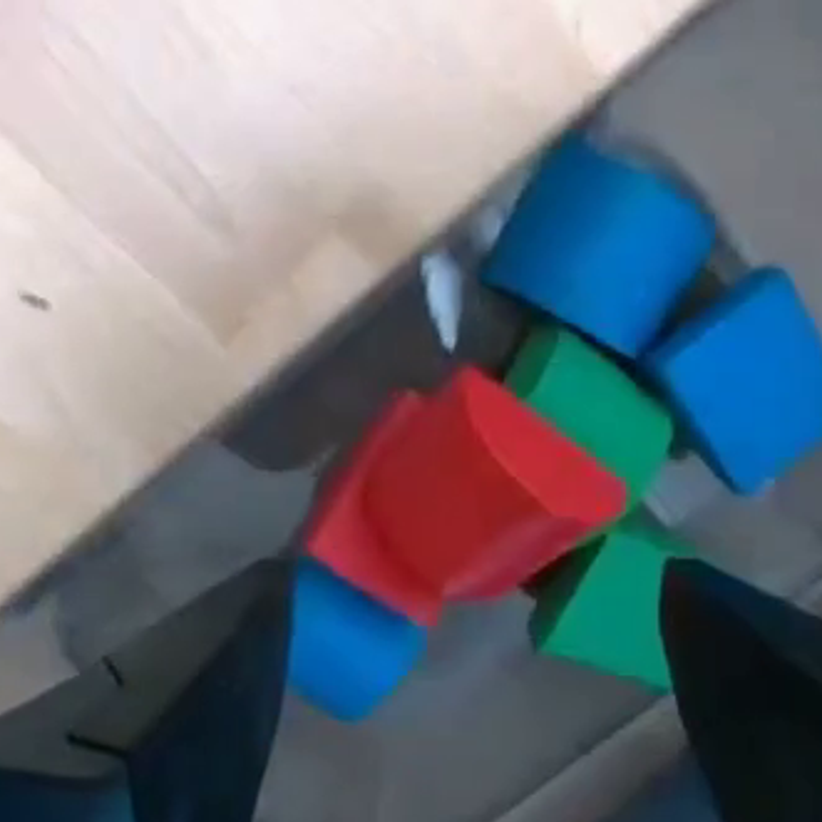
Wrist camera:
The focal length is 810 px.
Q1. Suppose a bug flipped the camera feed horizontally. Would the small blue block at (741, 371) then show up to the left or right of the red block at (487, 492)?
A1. left

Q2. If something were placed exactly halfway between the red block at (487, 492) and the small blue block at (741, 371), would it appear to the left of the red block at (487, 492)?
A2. no

